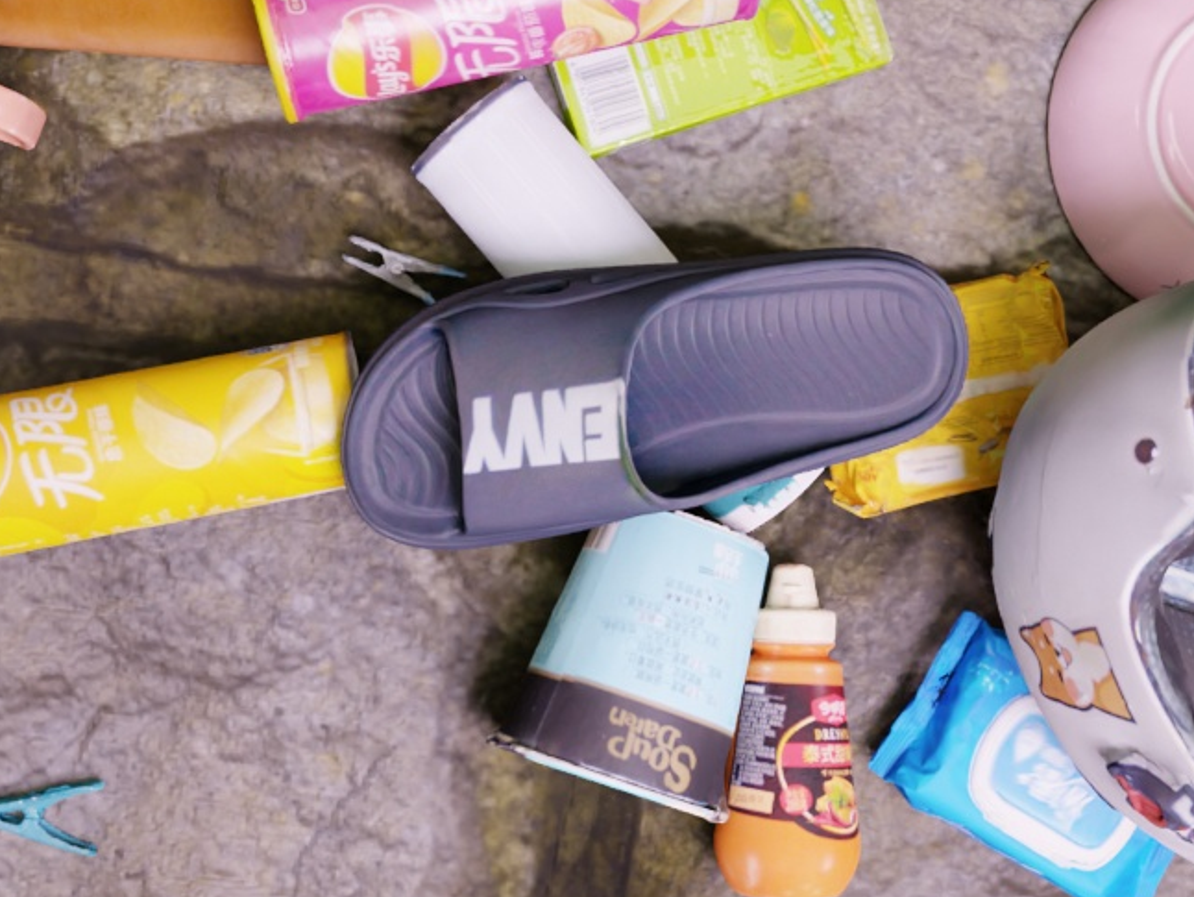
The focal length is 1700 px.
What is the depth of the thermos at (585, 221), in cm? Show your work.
Edges: (461, 116), (793, 503)
Actual size parallel to the image plane: about 22.9 cm
Apparent size = sqrt((793 - 461)^2 + (503 - 116)^2) = 510 px
Depth = focal length * actual size / apparent size = 1700 * 22.9 / 510 = 76.3 cm
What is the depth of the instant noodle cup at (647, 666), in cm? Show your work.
Edges: (698, 516), (606, 787)
Actual size parallel to the image plane: about 12.6 cm
Apparent size = sqrt((698 - 606)^2 + (787 - 516)^2) = 286 px
Depth = focal length * actual size / apparent size = 1700 * 12.6 / 286 = 74.9 cm
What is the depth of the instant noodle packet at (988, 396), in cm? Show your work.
Edges: (1043, 263), (867, 518)
Actual size parallel to the image plane: about 14.6 cm
Apparent size = sqrt((1043 - 867)^2 + (518 - 263)^2) = 310 px
Depth = focal length * actual size / apparent size = 1700 * 14.6 / 310 = 80.1 cm
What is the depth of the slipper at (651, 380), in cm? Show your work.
Edges: (343, 436), (967, 345)
Actual size parallel to the image plane: about 25.6 cm
Apparent size = sqrt((967 - 343)^2 + (436 - 345)^2) = 631 px
Depth = focal length * actual size / apparent size = 1700 * 25.6 / 631 = 69.0 cm
